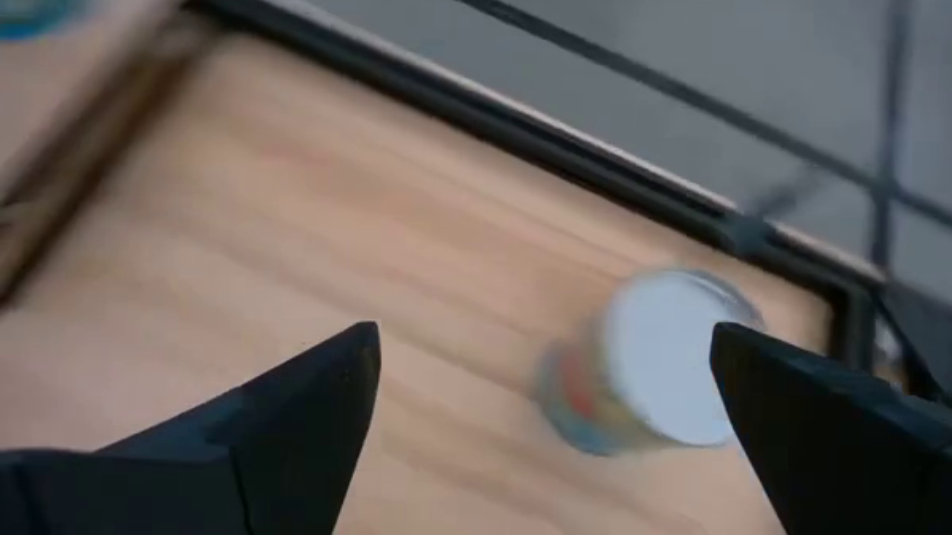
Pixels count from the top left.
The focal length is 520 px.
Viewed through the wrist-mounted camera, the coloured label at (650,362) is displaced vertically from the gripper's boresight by 0.05 meters down.
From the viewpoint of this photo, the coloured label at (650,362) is 0.19 meters away.
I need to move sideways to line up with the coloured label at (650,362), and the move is 0.04 meters right.
